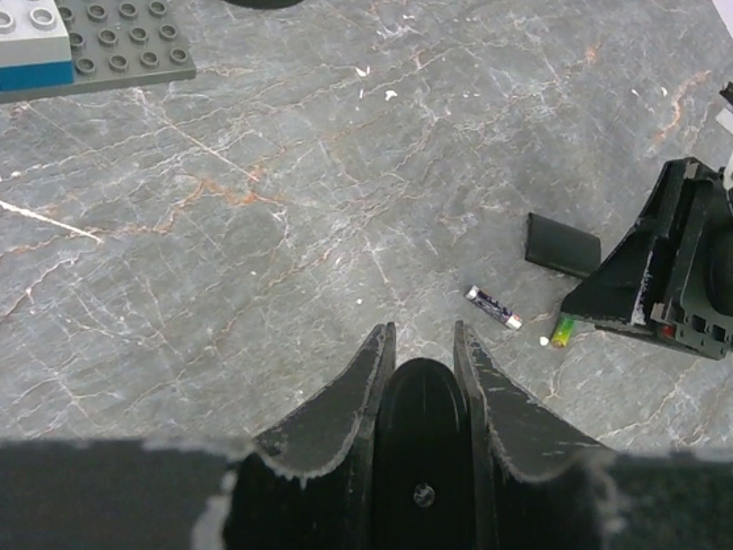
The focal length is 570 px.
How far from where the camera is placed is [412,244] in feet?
1.208

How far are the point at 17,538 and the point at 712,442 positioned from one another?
49.2 cm

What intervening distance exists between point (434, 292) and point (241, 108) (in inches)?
6.47

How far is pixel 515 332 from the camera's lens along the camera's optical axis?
37.7 centimetres

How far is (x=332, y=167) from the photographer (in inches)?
14.31

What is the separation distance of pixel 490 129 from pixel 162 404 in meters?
0.294

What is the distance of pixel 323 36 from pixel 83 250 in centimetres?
21.1

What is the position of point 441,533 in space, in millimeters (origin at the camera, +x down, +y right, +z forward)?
(33, 10, 72)

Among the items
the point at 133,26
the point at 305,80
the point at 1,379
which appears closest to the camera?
the point at 1,379

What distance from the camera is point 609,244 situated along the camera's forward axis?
0.437 meters

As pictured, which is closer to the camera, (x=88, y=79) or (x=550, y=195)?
(x=88, y=79)

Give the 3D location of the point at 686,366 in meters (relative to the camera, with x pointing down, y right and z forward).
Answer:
(0.074, 0.257, 0.429)

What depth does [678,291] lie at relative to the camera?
0.278 m

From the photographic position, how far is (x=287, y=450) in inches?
2.97

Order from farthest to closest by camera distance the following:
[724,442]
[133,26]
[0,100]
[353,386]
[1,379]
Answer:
[724,442] > [133,26] > [0,100] > [1,379] > [353,386]

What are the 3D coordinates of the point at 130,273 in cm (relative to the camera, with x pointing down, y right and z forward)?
(-0.1, -11.8, 30.1)

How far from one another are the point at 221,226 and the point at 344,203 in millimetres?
76

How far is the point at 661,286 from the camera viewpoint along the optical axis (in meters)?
0.302

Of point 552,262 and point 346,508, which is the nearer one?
point 346,508

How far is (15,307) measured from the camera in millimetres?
279

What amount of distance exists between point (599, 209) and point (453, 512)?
0.422 m

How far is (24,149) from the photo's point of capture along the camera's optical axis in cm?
30.2
